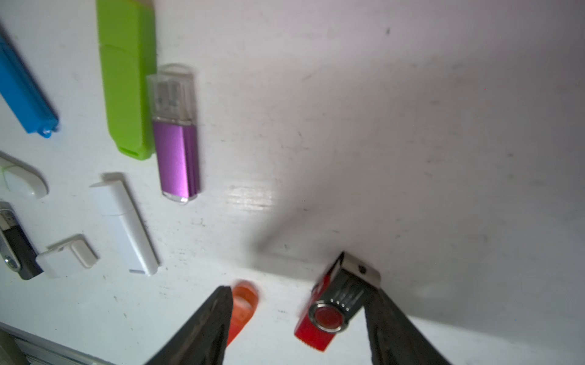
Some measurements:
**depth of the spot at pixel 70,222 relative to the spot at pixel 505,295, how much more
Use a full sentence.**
The depth of the spot at pixel 70,222 minus the depth of the spot at pixel 505,295 comes out to 2.3 inches.

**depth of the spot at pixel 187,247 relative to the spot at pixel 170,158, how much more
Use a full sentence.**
The depth of the spot at pixel 187,247 minus the depth of the spot at pixel 170,158 comes out to 1.1 inches.

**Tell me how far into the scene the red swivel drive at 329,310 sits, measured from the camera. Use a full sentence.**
In camera coordinates, the red swivel drive at 329,310 has a depth of 3.5 inches.

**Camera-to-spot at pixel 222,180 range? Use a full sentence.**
The z-distance from the camera to the spot at pixel 222,180 is 3.7 inches.

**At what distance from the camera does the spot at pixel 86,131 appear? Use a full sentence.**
From where the picture was taken, the spot at pixel 86,131 is about 4.2 inches away.

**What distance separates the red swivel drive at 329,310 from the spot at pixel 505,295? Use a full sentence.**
From the red swivel drive at 329,310 to the spot at pixel 505,295 it is 2.7 inches.

